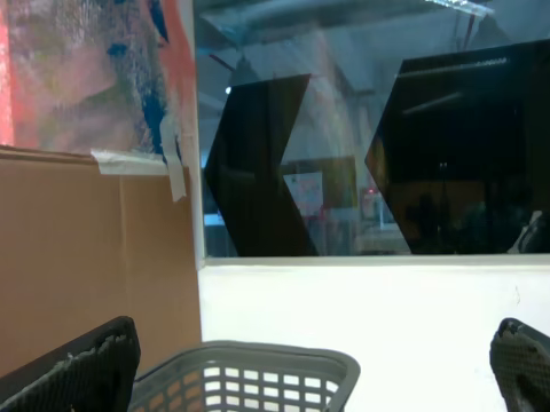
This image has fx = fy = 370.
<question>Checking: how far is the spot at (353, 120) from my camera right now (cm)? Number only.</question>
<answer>79.6</answer>
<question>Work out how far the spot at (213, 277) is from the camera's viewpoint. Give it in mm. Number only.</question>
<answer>917</answer>
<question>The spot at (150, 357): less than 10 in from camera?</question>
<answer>no</answer>
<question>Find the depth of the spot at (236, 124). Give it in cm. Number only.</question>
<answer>90.1</answer>
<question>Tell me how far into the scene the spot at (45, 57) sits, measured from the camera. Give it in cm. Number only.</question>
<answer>59.5</answer>
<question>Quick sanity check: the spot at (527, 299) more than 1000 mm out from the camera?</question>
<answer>no</answer>
